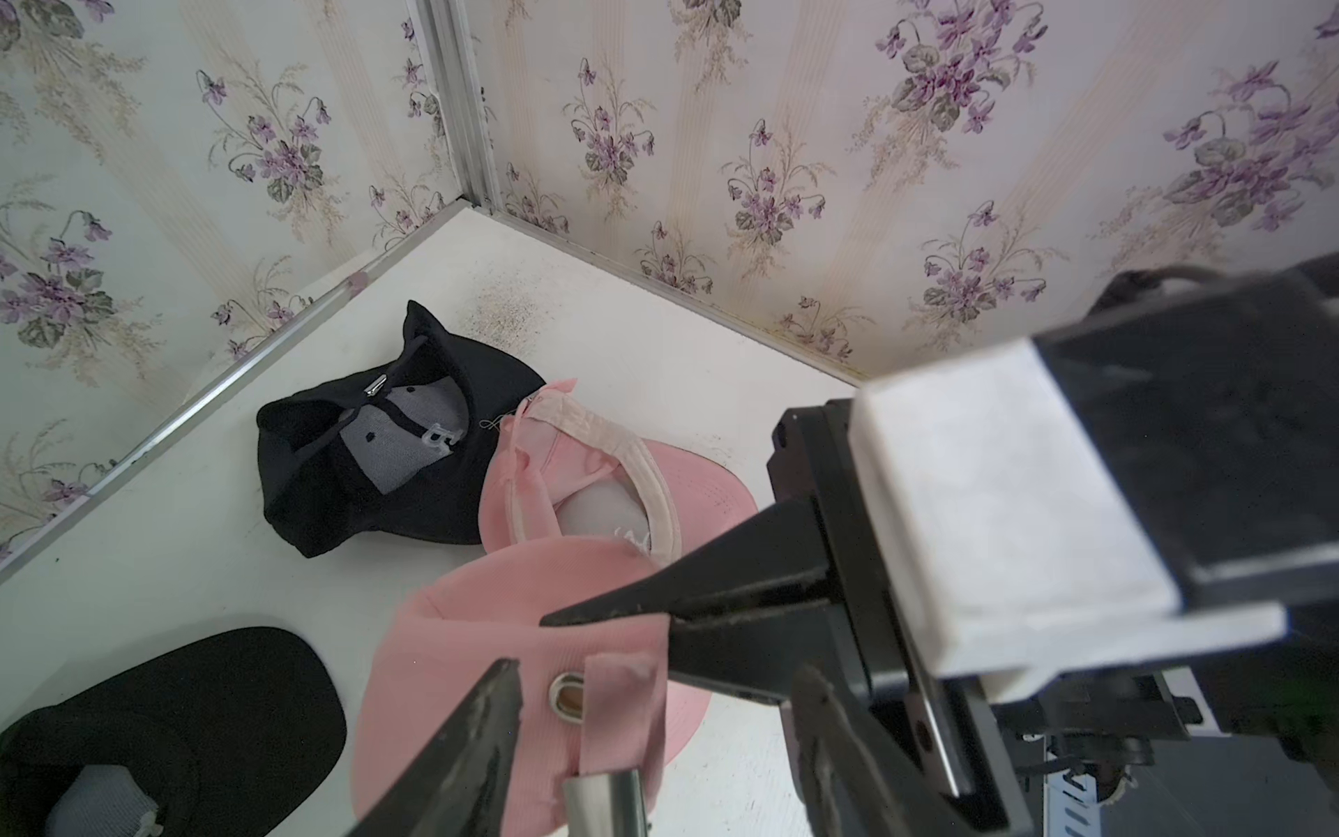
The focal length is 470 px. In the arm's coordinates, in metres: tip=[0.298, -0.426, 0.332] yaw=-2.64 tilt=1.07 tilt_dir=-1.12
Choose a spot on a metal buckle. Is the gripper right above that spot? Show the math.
Metal buckle: pixel (605, 801)
Spot straight below the gripper: (653, 689)
Offset right in the image ≈ -0.011 m
Offset up in the image ≈ -0.019 m
Image right, in the arm's axes = (cos(yaw), sin(yaw)) = (cos(-2.64), sin(-2.64)) = (-0.877, -0.481)
Image up, in the arm's axes = (-sin(yaw), cos(yaw)) = (0.481, -0.877)
Move = offset right · image right + offset up · image up = -0.011 · (-0.877, -0.481) + (-0.019) · (0.481, -0.877) = (0.001, 0.022) m
Goal = tip + move = (0.298, -0.426) + (0.001, 0.022) = (0.299, -0.404) m
Distance to move = √(0.001² + 0.022²) = 0.022 m
Lined up (within 0.02 m)? 0.022 ≥ 0.02, so no
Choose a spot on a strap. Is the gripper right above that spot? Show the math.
Strap: pixel (626, 710)
Spot straight below the gripper: (653, 689)
Offset right in the image ≈ -0.006 m
Offset up in the image ≈ -0.003 m
Image right, in the arm's axes = (cos(yaw), sin(yaw)) = (cos(-2.64), sin(-2.64)) = (-0.877, -0.481)
Image up, in the arm's axes = (-sin(yaw), cos(yaw)) = (0.481, -0.877)
Move = offset right · image right + offset up · image up = -0.006 · (-0.877, -0.481) + (-0.003) · (0.481, -0.877) = (0.004, 0.006) m
Goal = tip + move = (0.298, -0.426) + (0.004, 0.006) = (0.302, -0.420) m
Distance to move = √(0.004² + 0.006²) = 0.007 m
Lined up (within 0.02 m)? 0.007 < 0.02, so yes
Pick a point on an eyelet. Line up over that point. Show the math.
Eyelet: pixel (569, 692)
Spot straight below the gripper: (653, 689)
Offset right in the image ≈ -0.021 m
Offset up in the image ≈ 0.000 m
Image right, in the arm's axes = (cos(yaw), sin(yaw)) = (cos(-2.64), sin(-2.64)) = (-0.877, -0.481)
Image up, in the arm's axes = (-sin(yaw), cos(yaw)) = (0.481, -0.877)
Move = offset right · image right + offset up · image up = -0.021 · (-0.877, -0.481) + 0.000 · (0.481, -0.877) = (0.018, 0.010) m
Goal = tip + move = (0.298, -0.426) + (0.018, 0.010) = (0.316, -0.416) m
Distance to move = √(0.018² + 0.010²) = 0.021 m
Already lined up (within 0.02 m)? 0.021 ≥ 0.02, so no
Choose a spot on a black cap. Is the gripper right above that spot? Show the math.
Black cap: pixel (326, 471)
Spot straight below the gripper: (653, 689)
Offset right in the image ≈ -0.271 m
Offset up in the image ≈ 0.184 m
Image right, in the arm's axes = (cos(yaw), sin(yaw)) = (cos(-2.64), sin(-2.64)) = (-0.877, -0.481)
Image up, in the arm's axes = (-sin(yaw), cos(yaw)) = (0.481, -0.877)
Move = offset right · image right + offset up · image up = -0.271 · (-0.877, -0.481) + 0.184 · (0.481, -0.877) = (0.326, -0.031) m
Goal = tip + move = (0.298, -0.426) + (0.326, -0.031) = (0.624, -0.457) m
Distance to move = √(0.326² + (-0.031)²) = 0.327 m
Lined up (within 0.02 m)? 0.327 ≥ 0.02, so no
